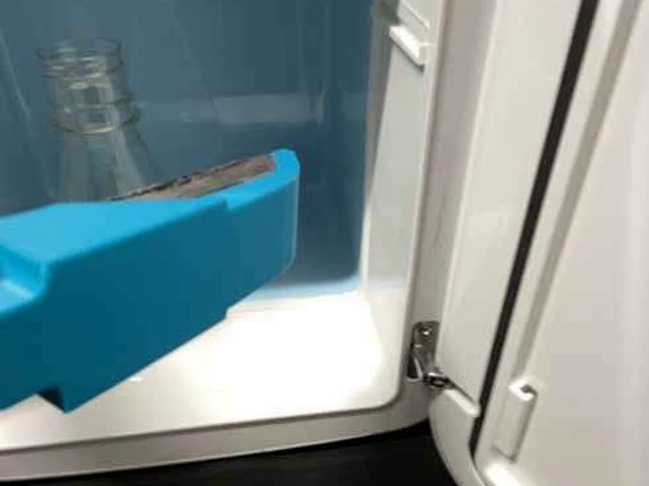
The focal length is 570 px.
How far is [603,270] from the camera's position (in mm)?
168

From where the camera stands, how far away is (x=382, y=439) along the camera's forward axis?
284 millimetres

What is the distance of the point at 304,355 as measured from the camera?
29.0 centimetres

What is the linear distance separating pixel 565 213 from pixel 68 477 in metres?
0.242

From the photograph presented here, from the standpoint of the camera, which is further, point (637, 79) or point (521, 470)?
point (521, 470)

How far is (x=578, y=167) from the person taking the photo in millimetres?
163

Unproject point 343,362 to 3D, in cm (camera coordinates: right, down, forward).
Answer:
(0.9, 6.0, 28.5)

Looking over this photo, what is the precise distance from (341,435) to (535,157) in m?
0.162

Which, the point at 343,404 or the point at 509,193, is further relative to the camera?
the point at 343,404

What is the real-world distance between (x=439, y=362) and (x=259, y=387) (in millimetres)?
87

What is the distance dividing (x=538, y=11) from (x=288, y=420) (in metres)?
0.192

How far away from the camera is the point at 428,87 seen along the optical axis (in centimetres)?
19.8

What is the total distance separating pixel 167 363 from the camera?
11.19 inches

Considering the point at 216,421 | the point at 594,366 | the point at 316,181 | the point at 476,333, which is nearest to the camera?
the point at 594,366

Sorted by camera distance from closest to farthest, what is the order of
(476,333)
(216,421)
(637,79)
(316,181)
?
1. (637,79)
2. (476,333)
3. (216,421)
4. (316,181)

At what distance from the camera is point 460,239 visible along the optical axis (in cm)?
21.5

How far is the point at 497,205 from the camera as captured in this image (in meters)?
0.193

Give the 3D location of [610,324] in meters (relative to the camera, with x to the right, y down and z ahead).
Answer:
(0.085, 0.024, 0.170)

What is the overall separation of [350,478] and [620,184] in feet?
0.592

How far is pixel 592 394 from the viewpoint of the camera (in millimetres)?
181

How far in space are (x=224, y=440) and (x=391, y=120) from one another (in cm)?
16.2

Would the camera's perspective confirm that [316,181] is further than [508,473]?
Yes

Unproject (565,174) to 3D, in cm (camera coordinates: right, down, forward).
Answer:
(6.9, -1.9, 16.5)
